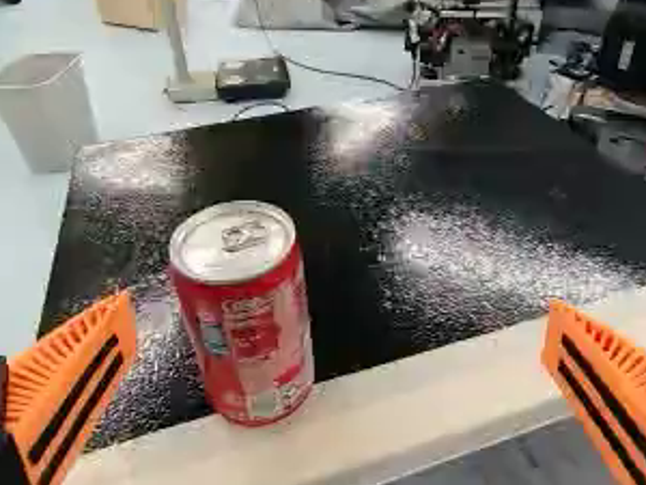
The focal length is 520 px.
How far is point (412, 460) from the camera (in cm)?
25.5
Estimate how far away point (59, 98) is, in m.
1.837
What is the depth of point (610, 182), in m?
0.430
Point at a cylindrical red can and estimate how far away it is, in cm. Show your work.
Location: (235, 255)
Opposite edges: (187, 326), (304, 300)
Size in pixels = sqrt((304 - 187)^2 + (326 - 300)^2) = 120 px
Real size: about 5.3 cm
Distance from the camera = focal length * real size / size in pixels = 520 * 5.3 / 120 = 23.0 cm
